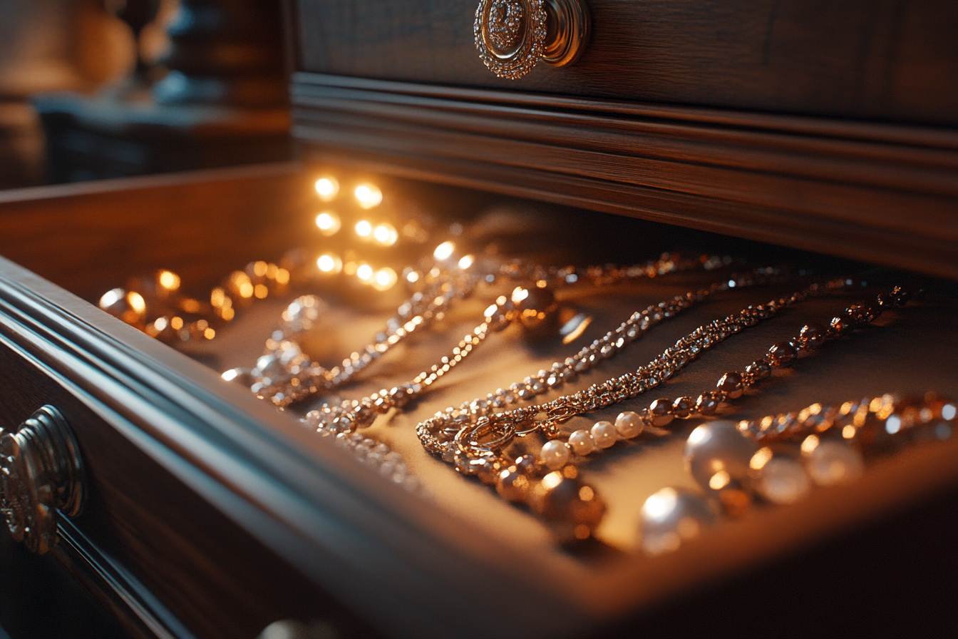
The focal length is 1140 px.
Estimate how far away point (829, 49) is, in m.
0.27
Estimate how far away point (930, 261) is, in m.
0.26
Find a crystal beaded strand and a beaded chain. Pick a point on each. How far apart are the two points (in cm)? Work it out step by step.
Crystal beaded strand: at (785, 458), depth ≈ 25.6 cm
Beaded chain: at (554, 456), depth ≈ 30.6 cm
Gap across the image ≈ 4.9 cm
Depth gap = 30.6 − 25.6 = 5.0 cm
Total distance = √(gap across the image² + depth gap²) = √(4.9² + 5.0²) = 7.0 cm
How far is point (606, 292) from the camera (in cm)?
41.3
